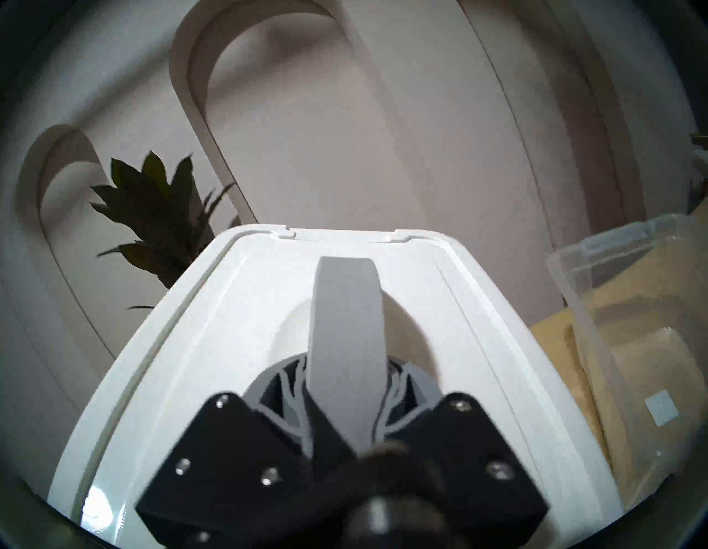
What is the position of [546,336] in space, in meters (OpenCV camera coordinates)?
(0.315, 0.103, 0.399)

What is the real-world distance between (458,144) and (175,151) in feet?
4.114

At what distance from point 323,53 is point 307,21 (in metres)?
0.196

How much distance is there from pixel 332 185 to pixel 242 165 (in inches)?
17.99

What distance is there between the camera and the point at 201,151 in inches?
42.47

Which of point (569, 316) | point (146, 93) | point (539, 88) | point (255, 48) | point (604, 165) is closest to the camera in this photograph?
point (569, 316)

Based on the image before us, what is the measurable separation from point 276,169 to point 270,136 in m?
0.162

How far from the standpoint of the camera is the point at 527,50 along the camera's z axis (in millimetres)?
1208

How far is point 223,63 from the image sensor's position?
1.162 metres

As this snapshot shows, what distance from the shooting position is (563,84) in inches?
49.50

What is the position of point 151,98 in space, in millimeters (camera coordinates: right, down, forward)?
(-885, -779, 1001)

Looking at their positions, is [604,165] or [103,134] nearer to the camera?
[103,134]

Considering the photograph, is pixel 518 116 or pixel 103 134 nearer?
pixel 103 134

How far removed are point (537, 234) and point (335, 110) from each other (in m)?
1.183

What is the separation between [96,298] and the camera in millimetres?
1378

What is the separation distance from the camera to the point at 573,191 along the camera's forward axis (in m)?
1.415

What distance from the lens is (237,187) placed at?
128.6cm

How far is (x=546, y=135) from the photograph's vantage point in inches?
52.45

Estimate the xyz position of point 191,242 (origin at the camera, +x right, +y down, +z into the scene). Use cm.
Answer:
(-61.1, -11.8, 99.2)

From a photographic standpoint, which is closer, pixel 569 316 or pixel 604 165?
pixel 569 316

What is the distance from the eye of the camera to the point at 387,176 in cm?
133.5

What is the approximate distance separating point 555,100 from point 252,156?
5.622 feet

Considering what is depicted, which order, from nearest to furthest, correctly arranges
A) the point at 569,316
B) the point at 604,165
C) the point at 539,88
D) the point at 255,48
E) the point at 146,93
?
1. the point at 569,316
2. the point at 146,93
3. the point at 255,48
4. the point at 539,88
5. the point at 604,165
